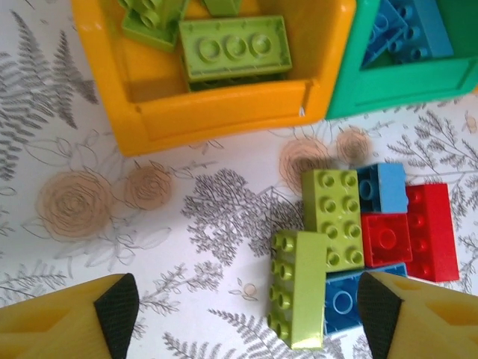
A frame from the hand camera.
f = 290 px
### If I want a cropped picture showing the lime green brick at (244,46) without the blue brick at (382,192), should I cut from the left or right side?
right

### Suppose the image were accidentally flipped horizontally. Would the lime green brick at (244,46) then show up to the right or left of the larger lime lego at (331,197)?
right

### If the image is covered over from the bottom upward, is the lime green brick at (244,46) hidden before the larger lime lego at (331,197)?
no

### If you slide a sheet of paper down over the printed photo from its top edge, which of the blue brick at (382,192) or the lime green brick at (244,46) gets hidden first?
the lime green brick

